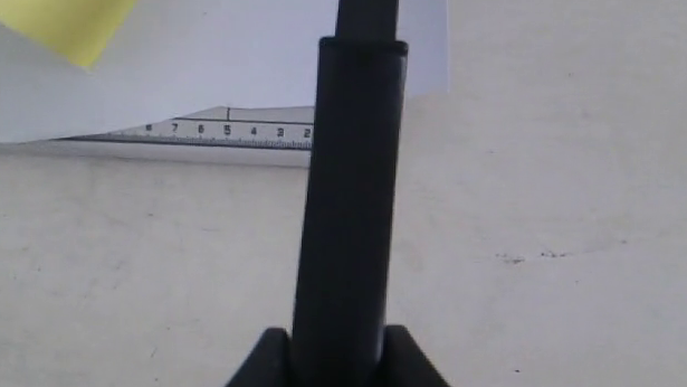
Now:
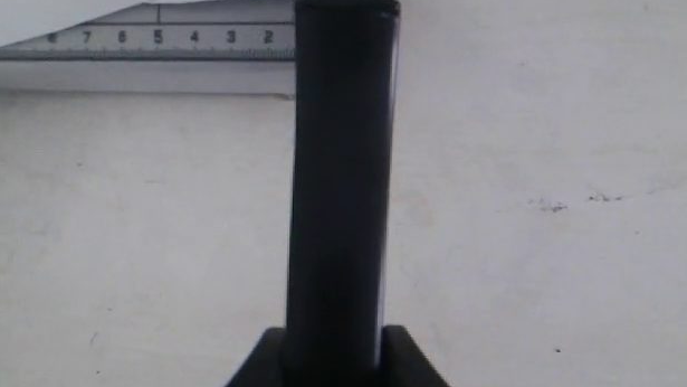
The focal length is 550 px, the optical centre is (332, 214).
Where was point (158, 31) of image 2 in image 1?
[227, 126]
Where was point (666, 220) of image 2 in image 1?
[599, 273]
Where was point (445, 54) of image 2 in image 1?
[434, 141]
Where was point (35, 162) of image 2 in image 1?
[115, 212]
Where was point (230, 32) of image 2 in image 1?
[280, 129]
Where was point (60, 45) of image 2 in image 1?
[154, 132]
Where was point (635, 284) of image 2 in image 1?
[576, 321]
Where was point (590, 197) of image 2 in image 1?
[542, 253]
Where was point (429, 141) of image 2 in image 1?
[421, 206]
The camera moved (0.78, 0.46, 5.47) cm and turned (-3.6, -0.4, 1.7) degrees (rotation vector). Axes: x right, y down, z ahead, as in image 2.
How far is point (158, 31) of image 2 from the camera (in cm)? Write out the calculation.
Match in image 1: (227, 126)
Lens distortion: small
Without the rotation = (227, 126) rotated by (3.6, 0.4, -1.7) degrees = (227, 93)
Shift in x = 227 - 158 = 69 px
Pixels from centre = 227 - 332 = -105 px
Depth = (focal length * move right - pixels from centre * move ahead) / shift = (550 * 0.78 - (-105) * 5.47) / 69 = (429 - (-574.35)) / 69 = 1003.35 / 69 = 14.5 cm
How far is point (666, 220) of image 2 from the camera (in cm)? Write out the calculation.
Match in image 1: (599, 273)
Lens distortion: small
Without the rotation = (599, 273) rotated by (3.6, 0.4, -1.7) degrees = (604, 230)
Shift in x = 604 - 666 = -62 px
Pixels from centre = 604 - 332 = 272 px
Depth = (focal length * move right - pixels from centre * move ahead) / shift = (550 * 0.78 - 272 * 5.47) / (-62) = (429 - 1487.84) / (-62) = -1058.84 / (-62) = 17.1 cm
